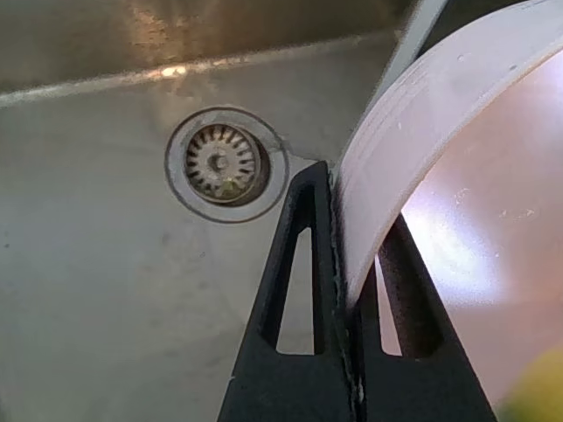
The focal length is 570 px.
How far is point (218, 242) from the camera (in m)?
0.515
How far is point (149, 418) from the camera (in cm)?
45.6
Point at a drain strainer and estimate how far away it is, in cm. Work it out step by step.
Location: (226, 161)
Opposite edges: (165, 165), (287, 165)
Apparent size = 287 - 165 = 122 px
Actual size: about 11.6 cm
Depth = focal length * actual size / apparent size = 570 * 11.6 / 122 = 54.2 cm
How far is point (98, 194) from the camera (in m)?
0.503
